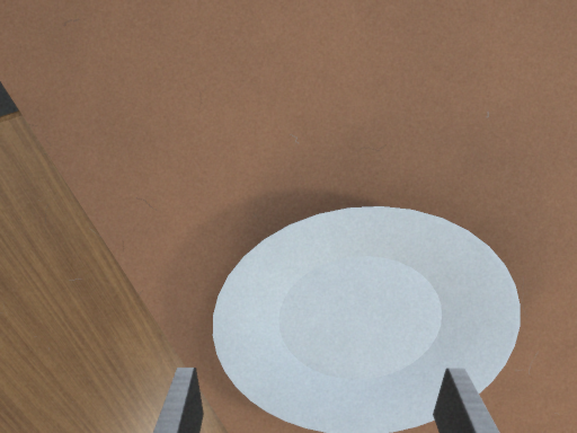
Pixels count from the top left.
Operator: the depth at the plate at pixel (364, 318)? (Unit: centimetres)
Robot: 24.1 cm
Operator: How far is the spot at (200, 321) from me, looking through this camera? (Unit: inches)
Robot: 9.9 in
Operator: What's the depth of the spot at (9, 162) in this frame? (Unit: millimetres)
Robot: 207 mm
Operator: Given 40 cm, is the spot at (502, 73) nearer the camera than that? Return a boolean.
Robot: True
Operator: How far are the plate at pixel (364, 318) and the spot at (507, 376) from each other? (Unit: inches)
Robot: 4.4 in
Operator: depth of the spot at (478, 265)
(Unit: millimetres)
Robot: 206 mm
